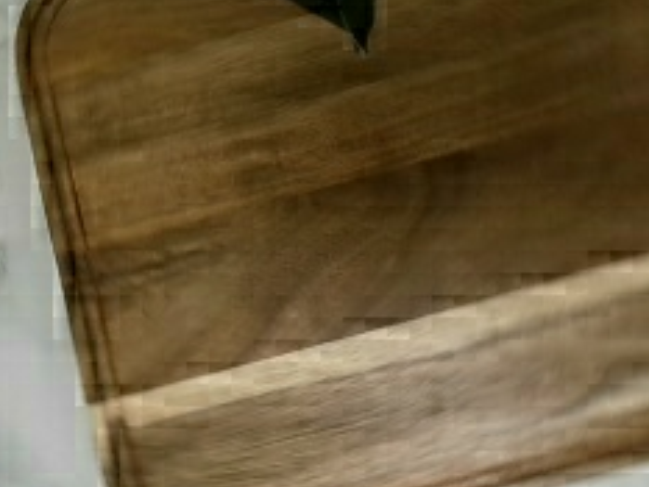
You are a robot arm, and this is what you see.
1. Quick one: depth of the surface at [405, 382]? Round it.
about 40 centimeters
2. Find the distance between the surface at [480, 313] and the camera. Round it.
about 40 centimeters
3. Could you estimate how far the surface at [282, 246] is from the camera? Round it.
about 41 centimeters
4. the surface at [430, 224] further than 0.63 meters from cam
no
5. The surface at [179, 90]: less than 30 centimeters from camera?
no
